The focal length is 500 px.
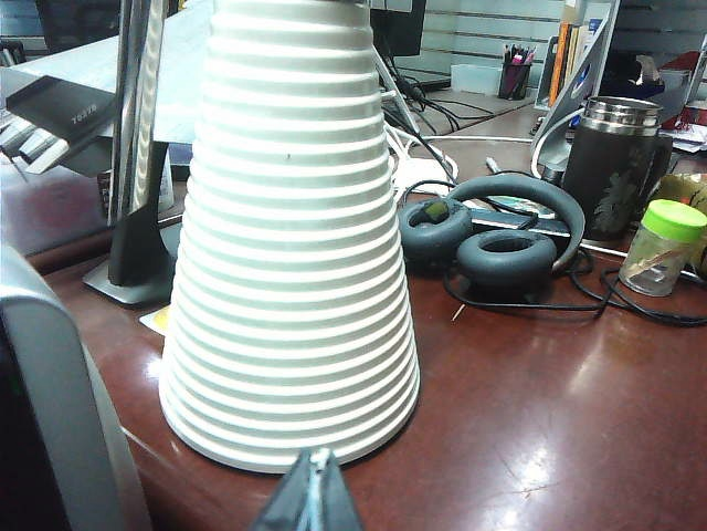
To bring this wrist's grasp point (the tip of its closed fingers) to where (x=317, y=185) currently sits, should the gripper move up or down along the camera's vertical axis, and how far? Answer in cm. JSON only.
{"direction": "up", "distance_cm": 7.5}

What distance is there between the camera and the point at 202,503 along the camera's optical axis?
258 mm

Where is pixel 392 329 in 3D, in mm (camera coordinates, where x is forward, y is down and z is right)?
(280, 35, 17)

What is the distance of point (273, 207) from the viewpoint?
0.229 m

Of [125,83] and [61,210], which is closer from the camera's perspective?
[125,83]

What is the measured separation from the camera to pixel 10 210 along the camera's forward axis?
1.439ft

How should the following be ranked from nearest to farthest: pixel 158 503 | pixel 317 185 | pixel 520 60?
pixel 317 185 < pixel 158 503 < pixel 520 60

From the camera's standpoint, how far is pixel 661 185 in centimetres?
57.0

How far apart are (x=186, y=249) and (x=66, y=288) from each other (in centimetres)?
24.7

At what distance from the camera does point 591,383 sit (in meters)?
0.362

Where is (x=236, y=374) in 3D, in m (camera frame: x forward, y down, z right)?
(0.257, 0.055, -0.064)

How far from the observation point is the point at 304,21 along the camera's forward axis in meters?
0.211

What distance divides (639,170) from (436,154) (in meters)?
0.338

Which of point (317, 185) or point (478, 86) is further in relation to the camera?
point (478, 86)

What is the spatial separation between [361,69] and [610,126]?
0.404m

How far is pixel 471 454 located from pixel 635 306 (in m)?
0.251

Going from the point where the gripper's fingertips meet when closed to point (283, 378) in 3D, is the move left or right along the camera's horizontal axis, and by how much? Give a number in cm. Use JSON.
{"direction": "left", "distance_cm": 3.1}

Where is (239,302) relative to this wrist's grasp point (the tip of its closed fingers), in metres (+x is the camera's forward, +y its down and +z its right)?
(0.150, -0.020, -0.051)

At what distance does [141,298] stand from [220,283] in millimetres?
205

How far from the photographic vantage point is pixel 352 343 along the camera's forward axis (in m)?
0.262

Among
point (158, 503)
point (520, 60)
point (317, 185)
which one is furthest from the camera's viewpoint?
point (520, 60)

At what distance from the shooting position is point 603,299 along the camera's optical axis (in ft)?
1.523

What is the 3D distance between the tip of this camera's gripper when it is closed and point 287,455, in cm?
18.4

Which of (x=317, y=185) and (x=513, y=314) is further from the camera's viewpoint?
(x=513, y=314)

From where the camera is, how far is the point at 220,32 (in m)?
0.219

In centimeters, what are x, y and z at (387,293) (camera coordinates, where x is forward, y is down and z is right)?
(27.0, 1.4, 1.3)

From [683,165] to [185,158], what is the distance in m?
0.876
